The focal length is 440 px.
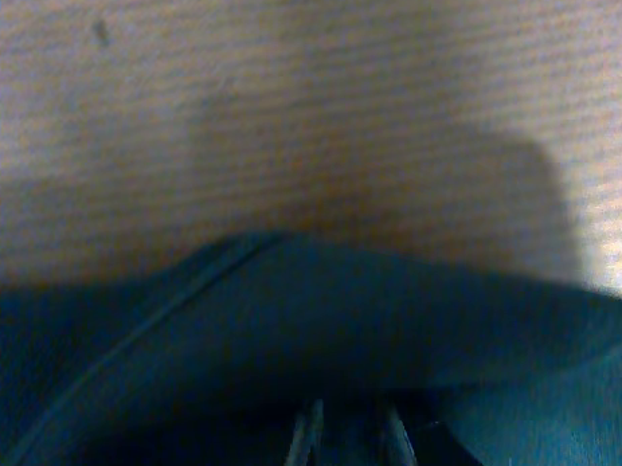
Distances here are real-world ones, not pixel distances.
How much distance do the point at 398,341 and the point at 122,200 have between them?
0.074m

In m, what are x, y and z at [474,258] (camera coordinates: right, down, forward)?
(0.041, 0.006, 0.107)

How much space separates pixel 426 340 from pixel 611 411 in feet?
0.182

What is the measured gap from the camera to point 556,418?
109mm

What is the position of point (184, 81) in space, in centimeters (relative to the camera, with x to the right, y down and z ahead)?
(-2.9, -3.5, 10.3)

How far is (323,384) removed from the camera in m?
0.104

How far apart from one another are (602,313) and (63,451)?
13.7 centimetres

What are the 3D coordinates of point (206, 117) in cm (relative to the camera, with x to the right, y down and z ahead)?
(-2.4, -2.7, 10.4)

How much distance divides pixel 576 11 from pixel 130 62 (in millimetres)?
104

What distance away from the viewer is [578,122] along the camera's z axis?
0.100 meters

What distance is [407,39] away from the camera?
0.099m

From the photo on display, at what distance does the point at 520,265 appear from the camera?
0.350 ft

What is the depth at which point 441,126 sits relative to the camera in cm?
10.2

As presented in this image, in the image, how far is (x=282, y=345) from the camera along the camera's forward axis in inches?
4.14

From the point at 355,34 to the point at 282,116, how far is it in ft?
0.082

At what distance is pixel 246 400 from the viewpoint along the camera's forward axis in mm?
106

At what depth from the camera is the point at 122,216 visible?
0.109m

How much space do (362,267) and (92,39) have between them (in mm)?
81
